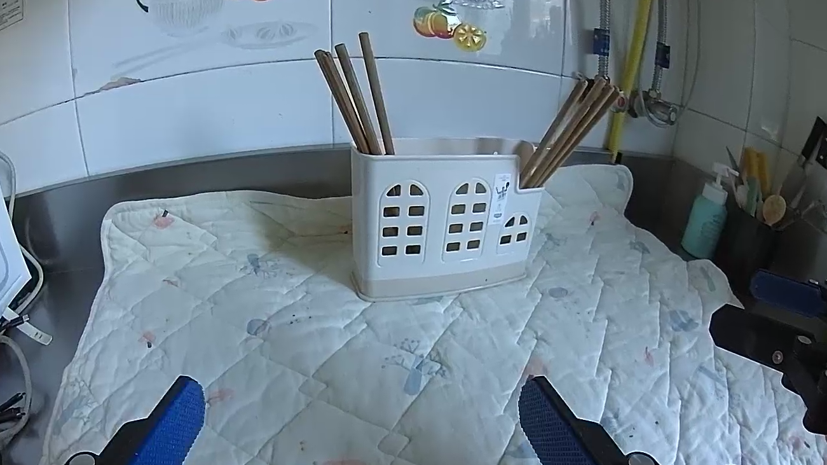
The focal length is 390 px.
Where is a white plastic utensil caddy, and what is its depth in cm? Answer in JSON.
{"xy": [444, 221], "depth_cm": 34.9}
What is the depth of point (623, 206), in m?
0.562
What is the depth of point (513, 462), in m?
0.221
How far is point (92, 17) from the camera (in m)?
0.314
